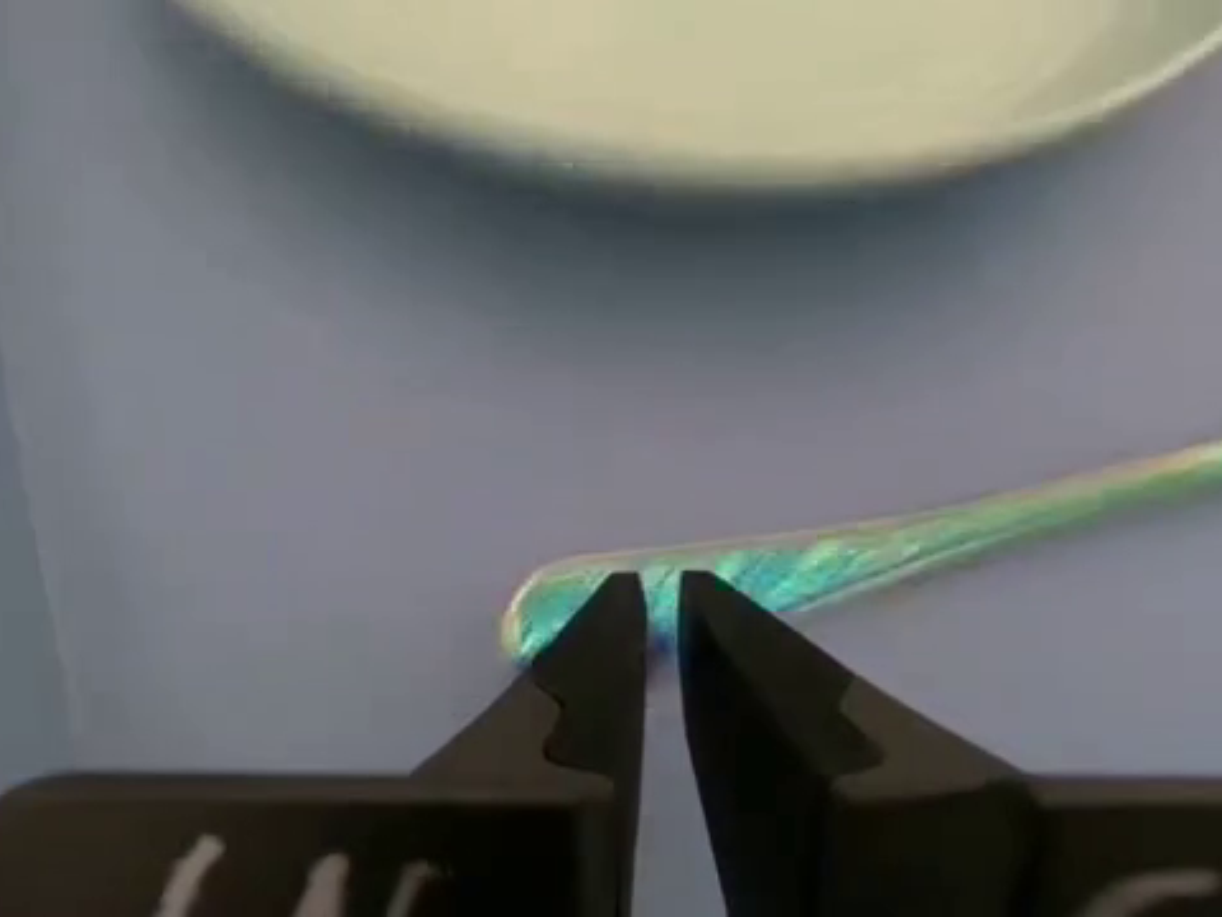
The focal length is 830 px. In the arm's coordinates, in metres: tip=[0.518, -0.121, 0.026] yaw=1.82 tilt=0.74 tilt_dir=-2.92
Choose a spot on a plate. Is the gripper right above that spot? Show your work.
Plate: at (726, 75)
Where the gripper would land: (640, 629)
Gap right in the picture: about 0.019 m
Gap up in the picture: about 0.107 m
Picture right, in the arm's axes = (cos(yaw), sin(yaw)) = (cos(1.82), sin(1.82)) = (-0.247, 0.969)
Picture up, in the arm's axes = (-sin(yaw), cos(yaw)) = (-0.969, -0.247)
Move = gap right * picture right + gap up * picture up = 0.019 * (-0.247, 0.969) + 0.107 * (-0.969, -0.247) = (-0.108, -0.008) m
Target = tip + move = (0.518, -0.121) + (-0.108, -0.008) = (0.410, -0.129) m
Distance to move = sqrt((-0.108)^2 + (-0.008)^2) = 0.108 m
Lined up (within 0.02 m)? 0.108 >= 0.02, so no
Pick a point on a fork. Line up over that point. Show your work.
Fork: at (907, 533)
Where the gripper would land: (640, 629)
Gap right in the picture: about 0.043 m
Gap up in the picture: about 0.015 m
Picture right, in the arm's axes = (cos(yaw), sin(yaw)) = (cos(1.82), sin(1.82)) = (-0.247, 0.969)
Picture up, in the arm's axes = (-sin(yaw), cos(yaw)) = (-0.969, -0.247)
Move = gap right * picture right + gap up * picture up = 0.043 * (-0.247, 0.969) + 0.015 * (-0.969, -0.247) = (-0.025, 0.038) m
Target = tip + move = (0.518, -0.121) + (-0.025, 0.038) = (0.493, -0.083) m
Distance to move = sqrt((-0.025)^2 + 0.038^2) = 0.045 m
Lined up to begin with (within 0.02 m)? 0.045 >= 0.02, so no
